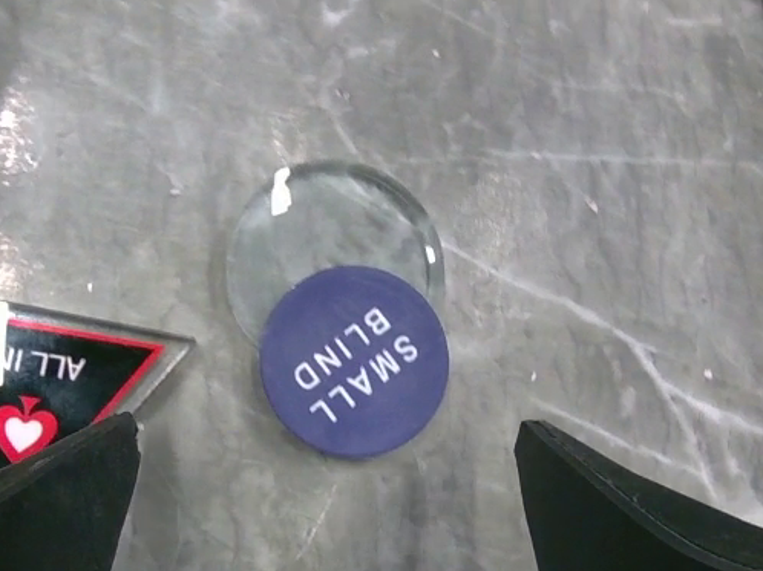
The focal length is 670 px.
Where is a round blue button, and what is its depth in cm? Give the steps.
Location: (353, 340)
Edge pixels: (287, 294), (421, 428)
Span in the image = √((421 - 287)² + (428 - 294)²) = 190 px
Real span ≈ 4.7 cm
Distance = focal length · real span / span in the image = 670 · 4.7 / 190 = 16.6 cm
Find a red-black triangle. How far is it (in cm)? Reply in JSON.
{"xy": [72, 371], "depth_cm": 15.9}
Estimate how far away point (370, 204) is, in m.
0.18
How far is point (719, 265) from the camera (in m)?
0.20
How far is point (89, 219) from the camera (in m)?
0.17
